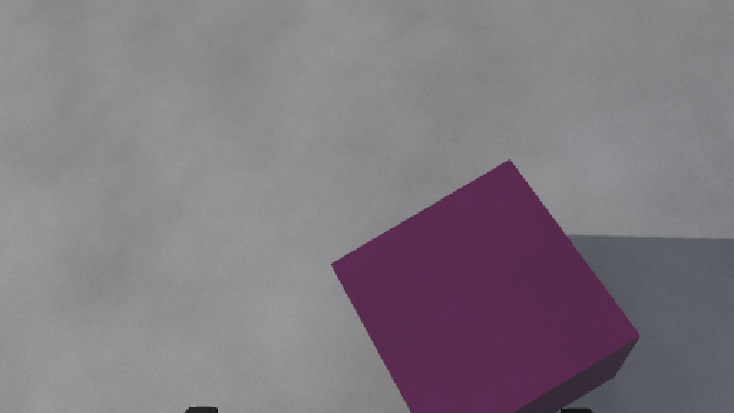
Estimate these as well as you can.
Query: Does the camera see the block located at column 485, row 314 from a shorter distance than pixel column 126, row 6?
1. No 2. Yes
Result: 2. Yes
Query: does pixel column 40, row 99 sit closer to the lens than pixel column 703, row 112 does
1. Yes 2. No
Result: 2. No
Query: I'd like to know the distance between the block located at column 485, row 314 and pixel column 199, row 390.
1. 6 centimetres 2. 9 centimetres
Result: 2. 9 centimetres
Query: Distance of pixel column 238, row 370 from the lens?
1. 20 centimetres 2. 13 centimetres 3. 31 centimetres 4. 49 centimetres
Result: 1. 20 centimetres
